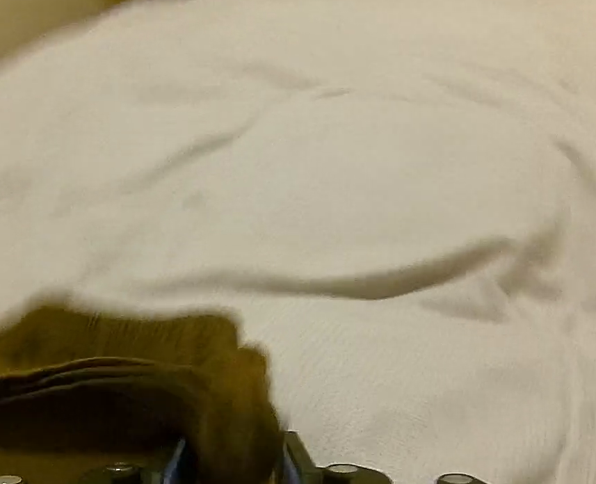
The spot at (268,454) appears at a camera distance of 120 millimeters.
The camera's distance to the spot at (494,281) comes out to 252 millimeters.
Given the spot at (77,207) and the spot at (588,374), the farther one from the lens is the spot at (77,207).
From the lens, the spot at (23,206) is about 392 millimeters away.
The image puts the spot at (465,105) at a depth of 431 millimeters.
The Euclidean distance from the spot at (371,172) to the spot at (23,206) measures 279 millimeters.
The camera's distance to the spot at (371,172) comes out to 351 millimeters.
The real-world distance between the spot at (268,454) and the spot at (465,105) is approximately 388 millimeters.
